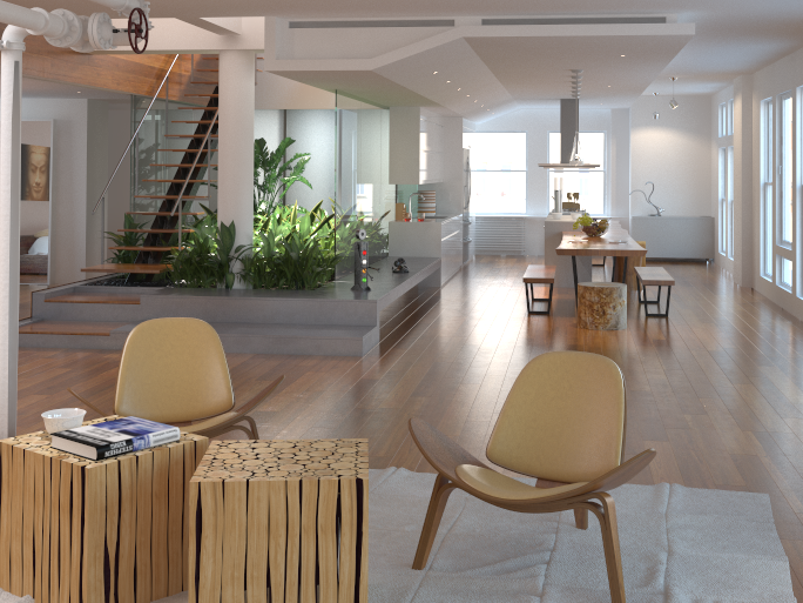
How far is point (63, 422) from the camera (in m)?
3.686
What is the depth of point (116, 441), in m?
3.590
